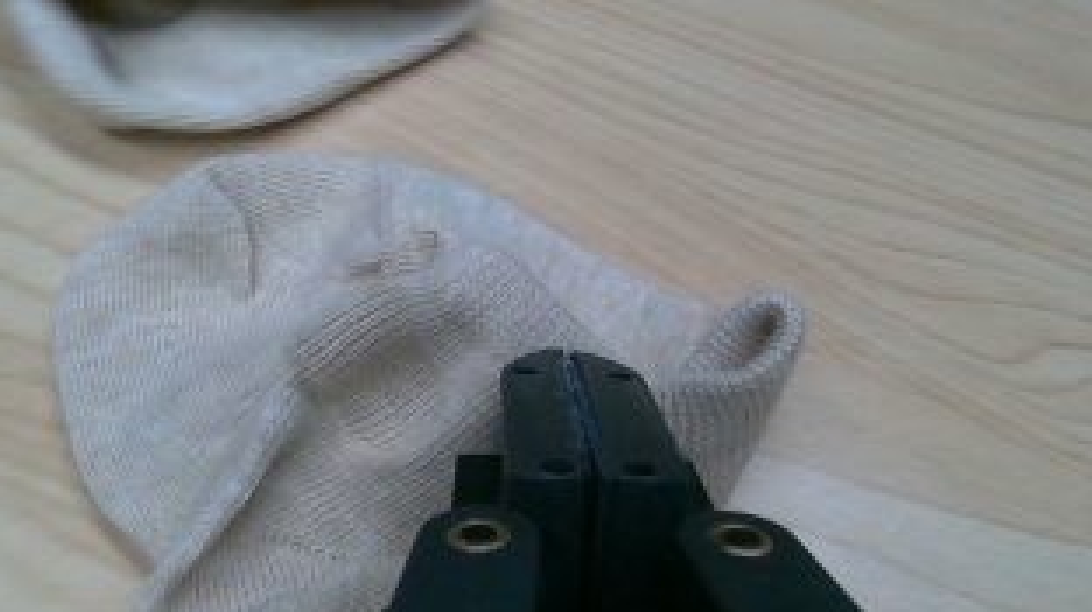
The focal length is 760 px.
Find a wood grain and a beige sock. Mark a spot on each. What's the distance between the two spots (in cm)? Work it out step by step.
Wood grain: pixel (932, 148), depth ≈ 16.0 cm
Beige sock: pixel (306, 306), depth ≈ 10.7 cm
Offset in the image plane ≈ 12.5 cm
Depth offset = 16.0 − 10.7 = 5.3 cm
Straight-line distance = √(offset in the image plane² + depth offset²) = √(12.5² + 5.3²) = 13.6 cm
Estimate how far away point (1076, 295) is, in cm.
14.3
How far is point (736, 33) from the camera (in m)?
0.173
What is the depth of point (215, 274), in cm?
11.2
